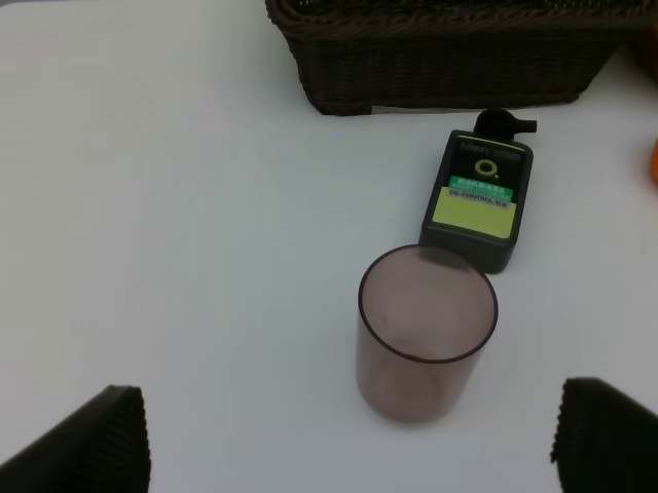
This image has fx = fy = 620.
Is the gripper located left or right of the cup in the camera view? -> Left.
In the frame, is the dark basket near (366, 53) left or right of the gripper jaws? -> Right.
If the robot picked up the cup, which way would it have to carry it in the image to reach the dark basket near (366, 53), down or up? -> Up.
